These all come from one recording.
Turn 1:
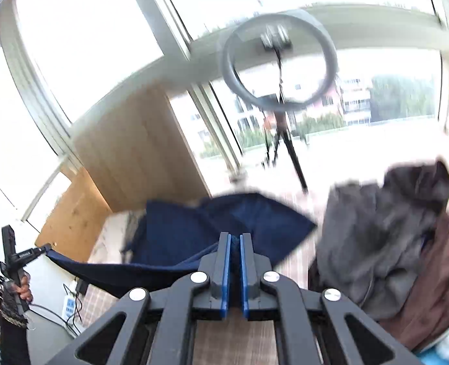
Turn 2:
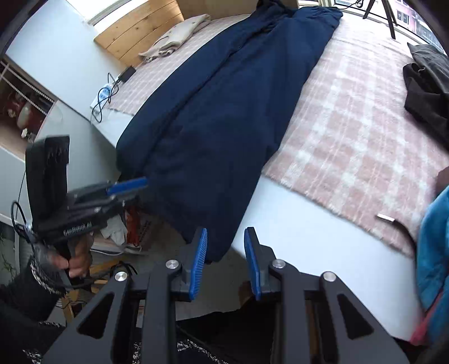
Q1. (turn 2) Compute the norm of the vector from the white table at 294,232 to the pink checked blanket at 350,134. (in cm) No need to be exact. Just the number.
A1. 12

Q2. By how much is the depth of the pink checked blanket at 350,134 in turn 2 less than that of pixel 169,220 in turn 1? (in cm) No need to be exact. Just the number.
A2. 46

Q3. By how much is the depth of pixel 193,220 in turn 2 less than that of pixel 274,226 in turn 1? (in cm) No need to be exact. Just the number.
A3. 29

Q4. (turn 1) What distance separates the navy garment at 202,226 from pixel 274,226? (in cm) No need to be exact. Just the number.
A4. 20

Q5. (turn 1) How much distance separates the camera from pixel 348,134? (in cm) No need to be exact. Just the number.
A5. 60

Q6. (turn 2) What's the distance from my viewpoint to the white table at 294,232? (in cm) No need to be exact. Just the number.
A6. 14

